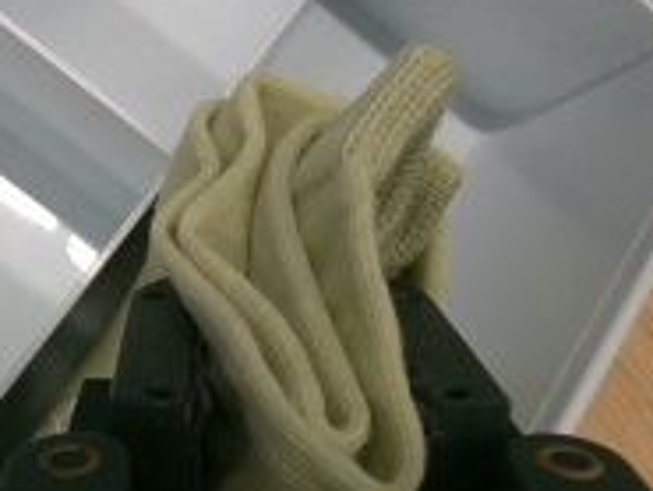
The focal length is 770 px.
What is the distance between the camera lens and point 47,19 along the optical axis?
0.545 ft

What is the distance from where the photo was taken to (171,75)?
17.4cm

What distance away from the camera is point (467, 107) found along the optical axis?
199 mm

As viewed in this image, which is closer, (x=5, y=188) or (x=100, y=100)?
(x=100, y=100)

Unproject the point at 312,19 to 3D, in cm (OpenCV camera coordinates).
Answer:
(-0.4, -5.4, 18.9)

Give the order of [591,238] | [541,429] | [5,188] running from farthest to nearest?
[5,188]
[591,238]
[541,429]

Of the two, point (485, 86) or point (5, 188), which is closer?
point (5, 188)

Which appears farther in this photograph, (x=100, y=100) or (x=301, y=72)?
(x=301, y=72)

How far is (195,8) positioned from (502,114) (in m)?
0.078

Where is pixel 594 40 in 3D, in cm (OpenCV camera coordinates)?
(5.2, -4.1, 16.5)

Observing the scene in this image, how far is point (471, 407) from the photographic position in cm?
7.7

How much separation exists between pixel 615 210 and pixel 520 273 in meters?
0.020

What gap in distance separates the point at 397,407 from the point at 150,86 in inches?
4.60

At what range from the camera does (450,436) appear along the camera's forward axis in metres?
0.076

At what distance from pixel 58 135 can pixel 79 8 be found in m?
0.048

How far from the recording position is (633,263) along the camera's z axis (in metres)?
0.115

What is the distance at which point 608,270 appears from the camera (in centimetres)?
12.0

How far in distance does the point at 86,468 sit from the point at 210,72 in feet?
0.415

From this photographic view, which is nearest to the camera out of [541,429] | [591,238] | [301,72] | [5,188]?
[541,429]

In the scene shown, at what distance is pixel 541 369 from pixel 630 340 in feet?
0.335

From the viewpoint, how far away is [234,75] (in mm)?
179

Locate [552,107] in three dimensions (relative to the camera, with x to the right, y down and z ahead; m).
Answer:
(0.050, -0.031, 0.185)

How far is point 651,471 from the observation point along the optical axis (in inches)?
7.97
